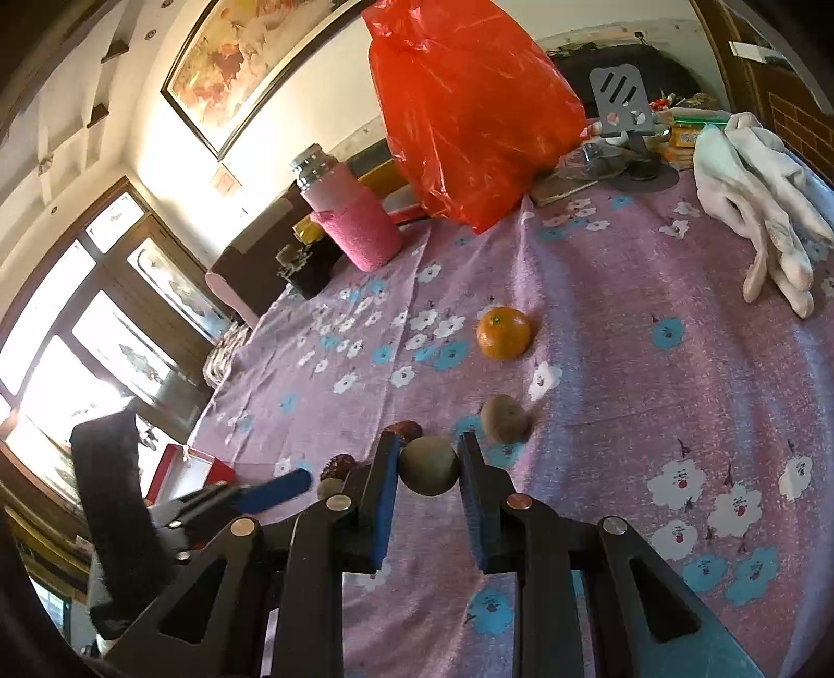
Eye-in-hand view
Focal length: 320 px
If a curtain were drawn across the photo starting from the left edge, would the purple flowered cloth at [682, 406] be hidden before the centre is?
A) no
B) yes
A
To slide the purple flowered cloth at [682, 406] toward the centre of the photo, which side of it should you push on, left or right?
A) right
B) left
A
